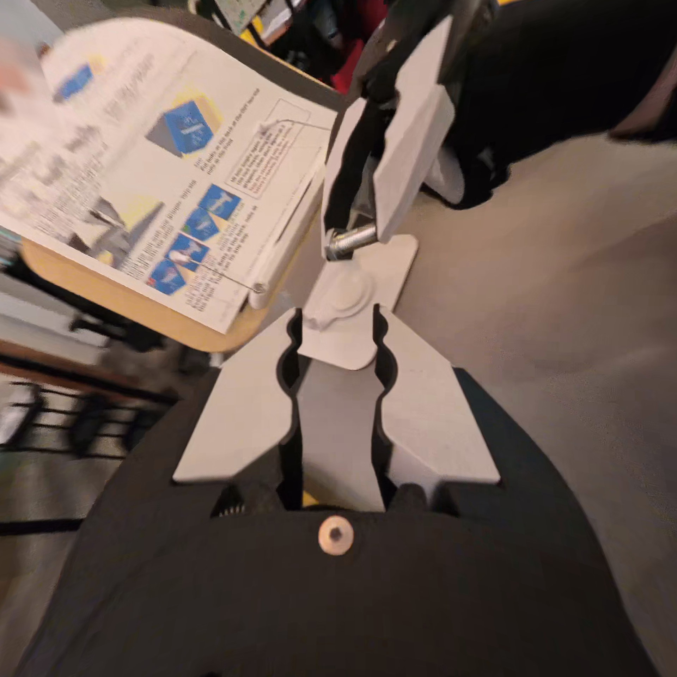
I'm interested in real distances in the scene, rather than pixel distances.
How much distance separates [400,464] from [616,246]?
0.36m

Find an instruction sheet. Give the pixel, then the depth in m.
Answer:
(146,183), 0.287 m

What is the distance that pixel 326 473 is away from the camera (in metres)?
0.35

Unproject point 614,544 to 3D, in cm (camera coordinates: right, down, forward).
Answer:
(19.9, 14.8, 20.4)

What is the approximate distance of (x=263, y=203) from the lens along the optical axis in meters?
0.30

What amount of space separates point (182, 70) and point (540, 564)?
0.47 metres

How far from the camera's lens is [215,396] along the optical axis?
82 millimetres

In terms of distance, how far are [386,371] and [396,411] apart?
2.4 centimetres

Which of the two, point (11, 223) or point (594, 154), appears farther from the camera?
point (594, 154)

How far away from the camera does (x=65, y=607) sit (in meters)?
0.04

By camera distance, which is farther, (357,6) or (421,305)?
(357,6)

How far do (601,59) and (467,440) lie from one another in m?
0.22

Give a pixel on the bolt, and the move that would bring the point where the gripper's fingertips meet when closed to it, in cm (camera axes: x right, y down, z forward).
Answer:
(353, 237), offset (0.8, -3.5, -1.1)

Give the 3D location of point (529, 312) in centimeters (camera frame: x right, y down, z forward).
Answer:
(20.2, -2.8, 30.0)

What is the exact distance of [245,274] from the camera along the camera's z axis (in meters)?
0.29

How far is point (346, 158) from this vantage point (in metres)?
0.16

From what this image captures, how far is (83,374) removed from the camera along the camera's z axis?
146.8 cm

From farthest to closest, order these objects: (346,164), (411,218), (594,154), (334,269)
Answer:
(334,269) → (411,218) → (594,154) → (346,164)

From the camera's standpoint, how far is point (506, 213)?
36.4cm
